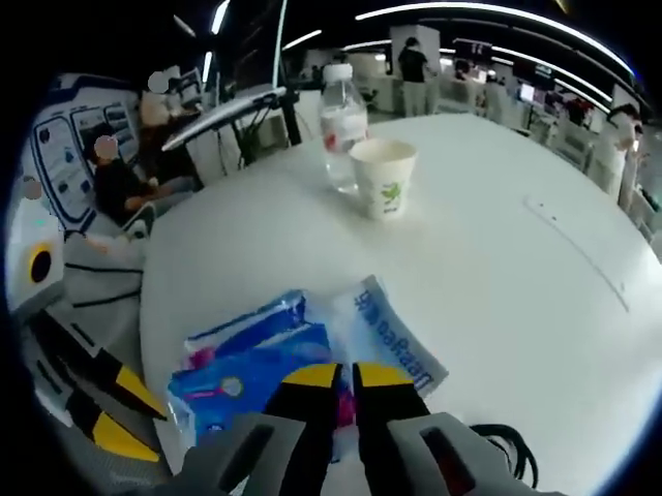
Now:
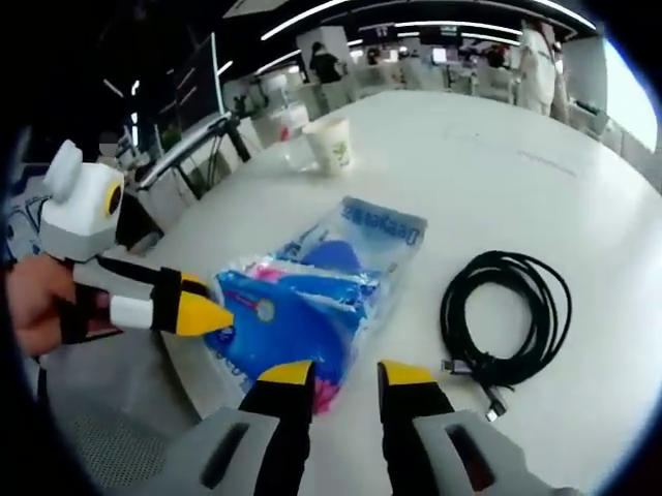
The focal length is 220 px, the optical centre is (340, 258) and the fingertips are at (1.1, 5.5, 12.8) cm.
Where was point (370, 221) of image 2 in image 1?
[384, 335]
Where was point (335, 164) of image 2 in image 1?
[379, 208]
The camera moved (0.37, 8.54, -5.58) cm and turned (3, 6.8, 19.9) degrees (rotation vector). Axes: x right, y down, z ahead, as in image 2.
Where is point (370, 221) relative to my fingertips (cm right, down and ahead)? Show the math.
In image 1: (384, 335)
Lens distortion: small
With the camera's turn undone = (384, 335) rotated by (-3, -6.8, -19.9) degrees = (384, 331)
Shift in y = 331 - 221 = 110 px
Pixels from centre = 331 - 258 = 73 px
Depth = (focal length × move down - pixels from centre × move ahead) / shift = (220 × 8.54 - 73 × (-5.58)) / 110 = (1878.8 - (-407.34)) / 110 = 2286.14 / 110 = 20.8 cm
Right of the camera = (x - centre x) × depth / focal length = (370 - 340) × 20.8 / 220 = 2.8 cm
Down from the camera = (y - centre y) × depth / focal length = (221 - 258) × 20.8 / 220 = -3.5 cm
From the fingertips = (right, down, depth) - fingertips = (2.8, -3.5, 20.8) - (1.1, 5.5, 12.8) = (1.7, -9.0, 8.0) cm
Between the fingers? no
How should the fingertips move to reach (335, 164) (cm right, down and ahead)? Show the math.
In image 1: (379, 208)
Lens distortion: too large to triangulate
Depth ≈ 29.7 cm
Right of the camera ≈ -0.7 cm
Down from the camera ≈ -13.6 cm
From the fingertips = (right, down, depth) - fingertips = (-0.7, -13.6, 29.7) - (1.1, 5.5, 12.8) = (-1.8, -19.1, 16.9) cm
Between the fingers? no
